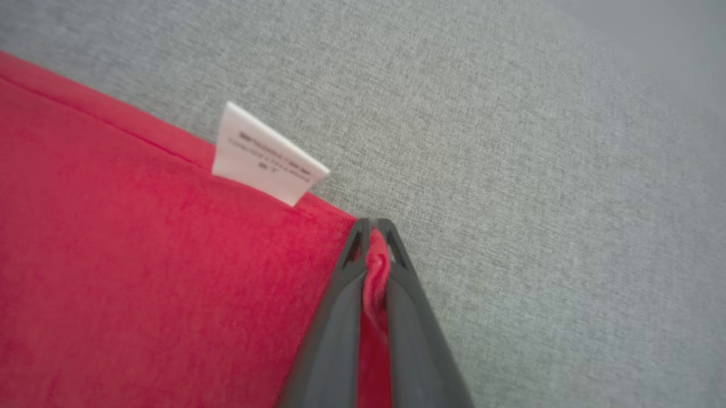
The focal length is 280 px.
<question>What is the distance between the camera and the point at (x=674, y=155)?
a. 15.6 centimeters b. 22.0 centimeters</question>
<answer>a. 15.6 centimeters</answer>
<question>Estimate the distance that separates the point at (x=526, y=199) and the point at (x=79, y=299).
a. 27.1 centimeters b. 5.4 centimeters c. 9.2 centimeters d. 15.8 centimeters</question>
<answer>d. 15.8 centimeters</answer>
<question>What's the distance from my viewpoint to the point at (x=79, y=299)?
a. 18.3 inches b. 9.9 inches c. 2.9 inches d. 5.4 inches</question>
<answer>c. 2.9 inches</answer>
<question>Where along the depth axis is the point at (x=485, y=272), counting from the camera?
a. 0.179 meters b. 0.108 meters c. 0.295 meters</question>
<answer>b. 0.108 meters</answer>
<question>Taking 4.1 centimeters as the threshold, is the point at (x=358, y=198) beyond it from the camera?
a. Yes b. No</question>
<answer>a. Yes</answer>
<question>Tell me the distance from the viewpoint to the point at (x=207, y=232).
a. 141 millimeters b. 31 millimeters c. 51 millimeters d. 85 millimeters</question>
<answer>d. 85 millimeters</answer>
